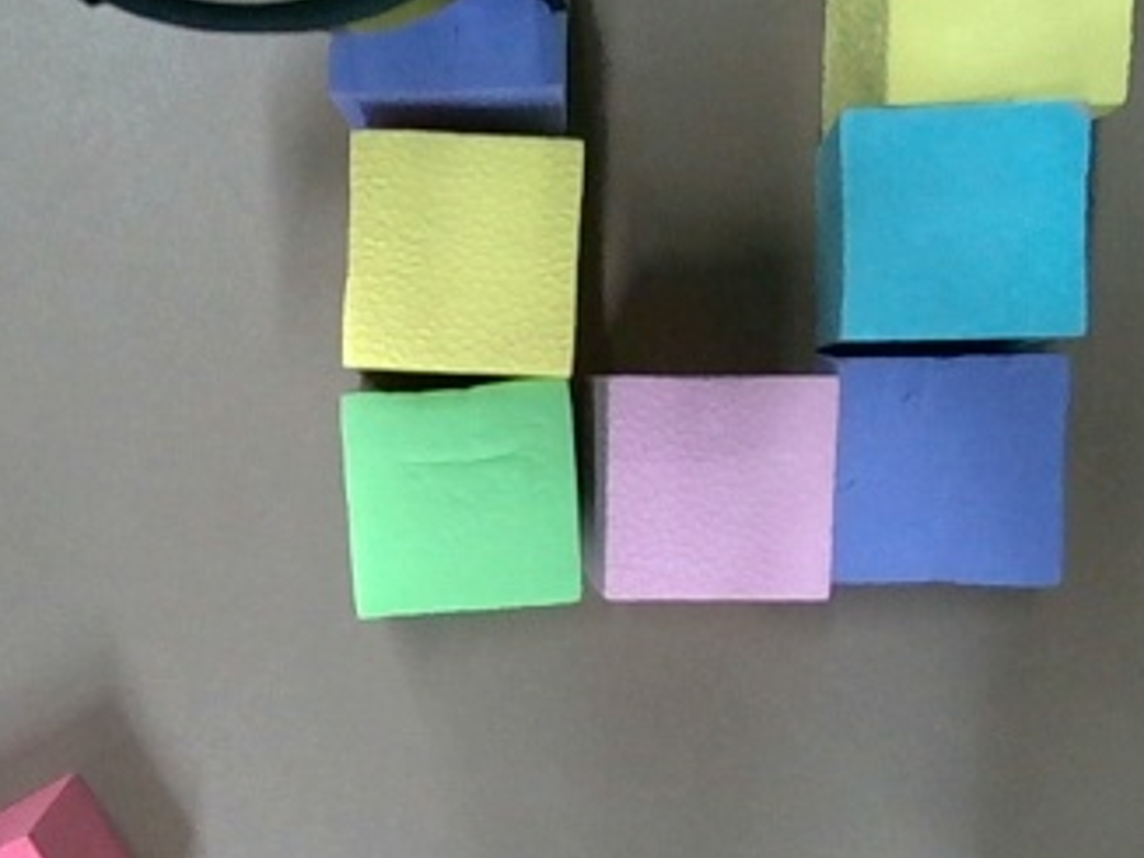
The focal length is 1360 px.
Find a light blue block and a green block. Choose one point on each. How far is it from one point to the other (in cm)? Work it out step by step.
Light blue block: at (956, 208), depth ≈ 34.6 cm
Green block: at (456, 478), depth ≈ 35.8 cm
Gap across the image ≈ 14.5 cm
Depth gap = 35.8 - 34.6 = 1.2 cm
Distance = √(gap across the image² + depth gap²) = √(14.5² + 1.2²) = 14.5 cm
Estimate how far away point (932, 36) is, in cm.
34.4
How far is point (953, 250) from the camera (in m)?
0.347
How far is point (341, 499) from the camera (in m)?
0.417
